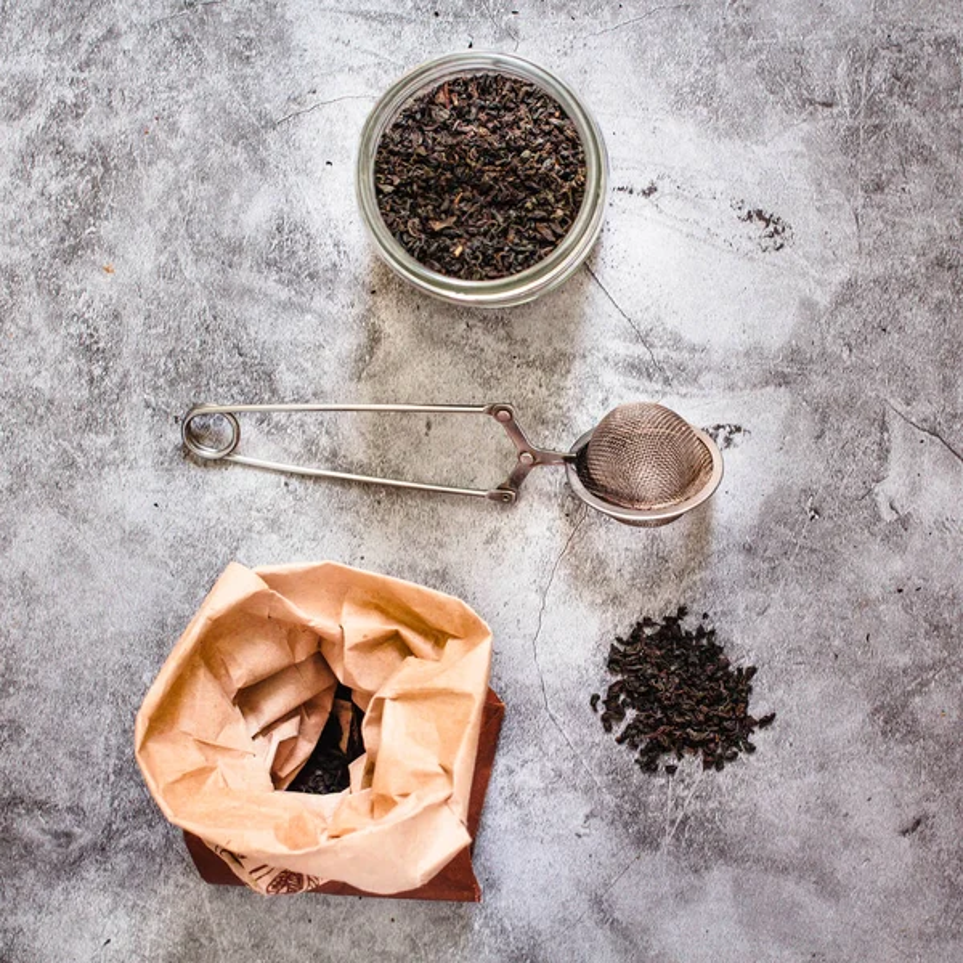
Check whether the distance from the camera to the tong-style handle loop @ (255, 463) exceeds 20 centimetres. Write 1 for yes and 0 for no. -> 1
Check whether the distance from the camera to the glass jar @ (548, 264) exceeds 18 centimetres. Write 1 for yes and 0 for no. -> 1
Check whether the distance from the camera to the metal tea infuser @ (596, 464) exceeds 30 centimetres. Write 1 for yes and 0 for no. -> 1
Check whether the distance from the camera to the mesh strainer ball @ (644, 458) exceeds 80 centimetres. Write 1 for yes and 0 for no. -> 0
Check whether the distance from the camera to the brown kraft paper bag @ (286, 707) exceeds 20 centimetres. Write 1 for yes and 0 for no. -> 1
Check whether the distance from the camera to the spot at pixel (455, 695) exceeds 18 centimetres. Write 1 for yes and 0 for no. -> 1
